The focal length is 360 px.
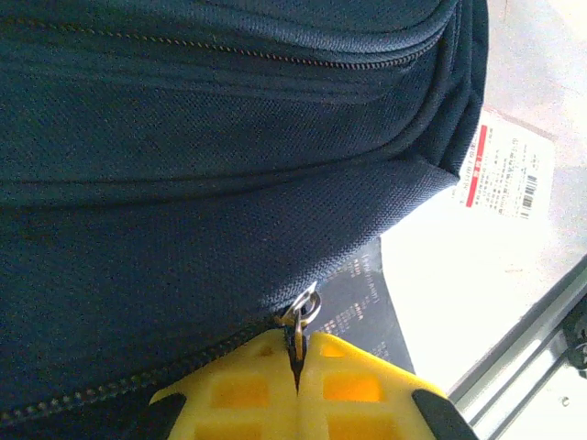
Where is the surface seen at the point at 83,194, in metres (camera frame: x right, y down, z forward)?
(-0.050, -0.005, 0.084)

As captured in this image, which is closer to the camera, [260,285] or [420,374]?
[260,285]

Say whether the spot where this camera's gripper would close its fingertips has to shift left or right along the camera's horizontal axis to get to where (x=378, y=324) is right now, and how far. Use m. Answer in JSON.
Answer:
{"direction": "right", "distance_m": 0.047}

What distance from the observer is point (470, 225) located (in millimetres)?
248

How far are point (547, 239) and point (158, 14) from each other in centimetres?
32.2

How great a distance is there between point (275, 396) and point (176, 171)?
0.196 ft

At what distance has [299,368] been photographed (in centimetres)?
7.5

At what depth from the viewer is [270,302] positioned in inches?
3.40

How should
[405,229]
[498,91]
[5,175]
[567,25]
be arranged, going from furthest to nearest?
[567,25]
[498,91]
[405,229]
[5,175]

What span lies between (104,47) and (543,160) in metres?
0.310

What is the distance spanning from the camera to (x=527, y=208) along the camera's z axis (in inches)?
10.86

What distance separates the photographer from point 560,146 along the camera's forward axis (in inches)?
11.40

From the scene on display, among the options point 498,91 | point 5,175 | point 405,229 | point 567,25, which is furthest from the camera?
point 567,25

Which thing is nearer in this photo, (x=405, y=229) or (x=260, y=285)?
(x=260, y=285)

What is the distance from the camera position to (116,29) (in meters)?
0.084

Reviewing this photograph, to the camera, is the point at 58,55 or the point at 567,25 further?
the point at 567,25

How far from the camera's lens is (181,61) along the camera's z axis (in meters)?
0.092

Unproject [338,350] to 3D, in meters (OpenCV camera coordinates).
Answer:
(0.010, 0.030, 0.081)

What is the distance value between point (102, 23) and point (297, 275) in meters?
0.075

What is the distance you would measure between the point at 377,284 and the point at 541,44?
0.748ft

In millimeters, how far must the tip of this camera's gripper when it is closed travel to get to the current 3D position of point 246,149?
57

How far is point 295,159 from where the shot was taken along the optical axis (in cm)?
11.1

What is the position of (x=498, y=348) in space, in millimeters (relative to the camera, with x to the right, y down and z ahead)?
(156, 100, 273)

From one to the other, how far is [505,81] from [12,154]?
0.942 ft

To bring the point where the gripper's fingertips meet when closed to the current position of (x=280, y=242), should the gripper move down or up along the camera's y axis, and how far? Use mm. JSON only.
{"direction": "up", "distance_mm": 29}

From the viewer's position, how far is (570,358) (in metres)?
0.324

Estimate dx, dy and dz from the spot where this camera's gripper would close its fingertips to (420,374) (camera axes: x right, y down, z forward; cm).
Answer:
(8.1, 6.8, 14.2)
